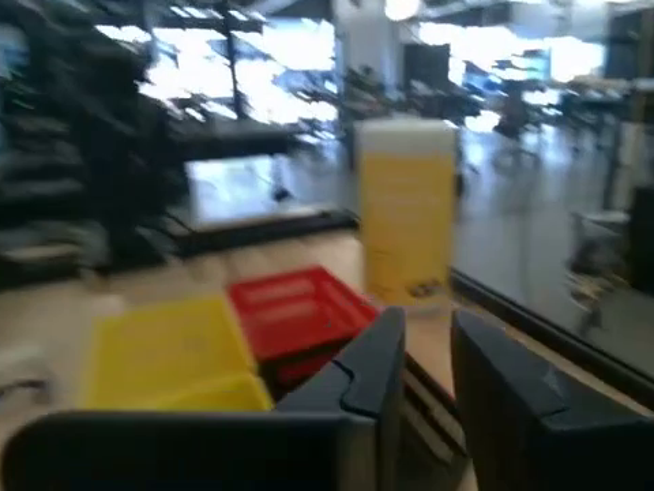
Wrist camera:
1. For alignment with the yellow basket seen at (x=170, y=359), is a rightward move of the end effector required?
nope
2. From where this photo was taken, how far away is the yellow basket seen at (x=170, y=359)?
43.1 centimeters
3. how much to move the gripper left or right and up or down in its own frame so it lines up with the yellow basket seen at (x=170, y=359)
left 22.9 centimeters and down 19.7 centimeters
